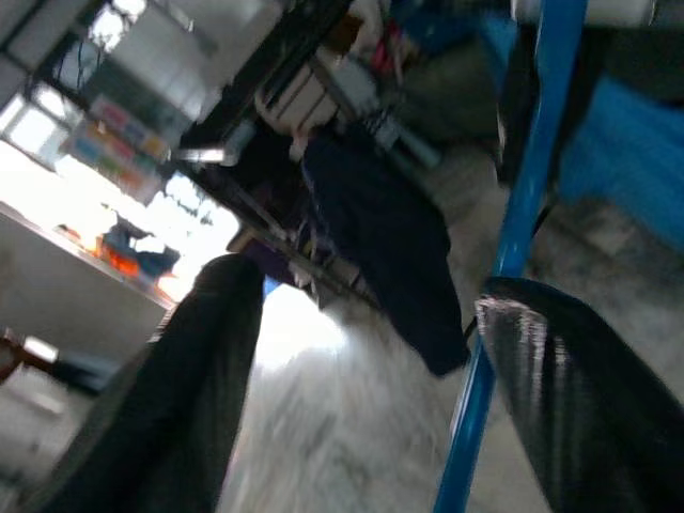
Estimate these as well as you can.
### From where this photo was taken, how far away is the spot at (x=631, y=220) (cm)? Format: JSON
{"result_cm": 102.6}

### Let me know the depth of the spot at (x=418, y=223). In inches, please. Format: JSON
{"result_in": 35.9}

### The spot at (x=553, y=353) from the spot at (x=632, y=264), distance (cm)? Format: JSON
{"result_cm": 106.6}

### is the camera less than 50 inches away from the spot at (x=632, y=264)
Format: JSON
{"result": true}

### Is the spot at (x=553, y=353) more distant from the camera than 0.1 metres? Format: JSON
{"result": false}

